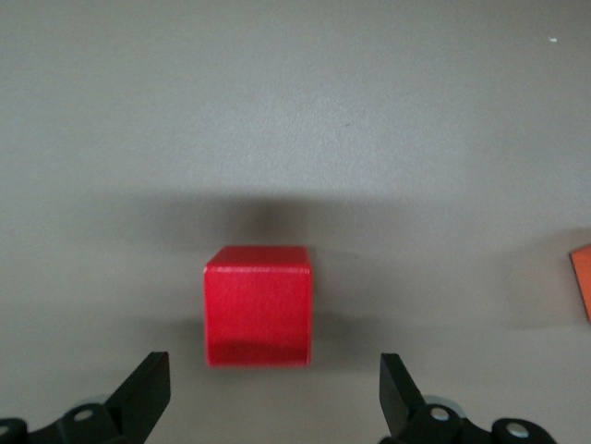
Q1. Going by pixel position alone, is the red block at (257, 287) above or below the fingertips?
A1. above

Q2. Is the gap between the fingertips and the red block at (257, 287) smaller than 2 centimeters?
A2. nope

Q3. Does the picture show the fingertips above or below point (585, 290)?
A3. below

